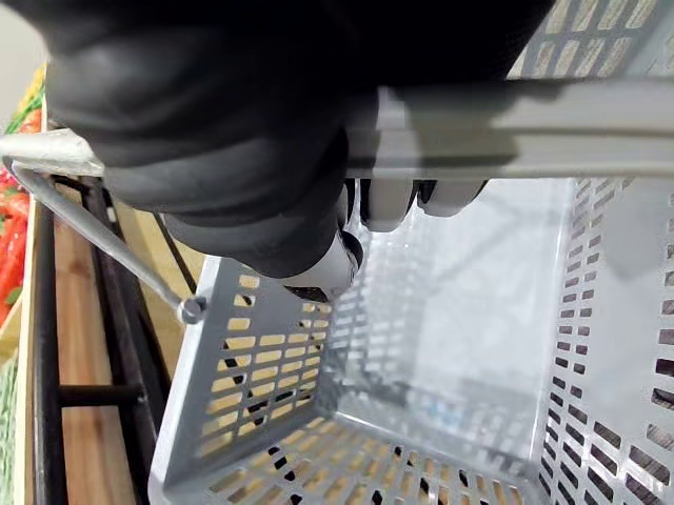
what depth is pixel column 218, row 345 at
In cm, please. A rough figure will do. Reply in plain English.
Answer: Approximately 23 centimeters.
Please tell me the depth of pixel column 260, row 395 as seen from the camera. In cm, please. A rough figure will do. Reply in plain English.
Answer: Approximately 29 centimeters.
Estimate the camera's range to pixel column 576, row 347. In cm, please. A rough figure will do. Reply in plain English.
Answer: About 24 centimeters.
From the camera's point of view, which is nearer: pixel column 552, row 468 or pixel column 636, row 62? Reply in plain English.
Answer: I'd say pixel column 636, row 62.
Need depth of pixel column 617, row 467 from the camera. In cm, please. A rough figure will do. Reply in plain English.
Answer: Close to 17 centimeters.
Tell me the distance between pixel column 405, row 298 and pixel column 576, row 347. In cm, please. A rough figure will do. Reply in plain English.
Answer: About 15 centimeters apart.
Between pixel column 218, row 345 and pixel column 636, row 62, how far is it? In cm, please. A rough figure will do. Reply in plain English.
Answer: Approximately 34 centimeters.
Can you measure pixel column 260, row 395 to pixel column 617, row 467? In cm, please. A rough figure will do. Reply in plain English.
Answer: It comes to 25 centimeters.
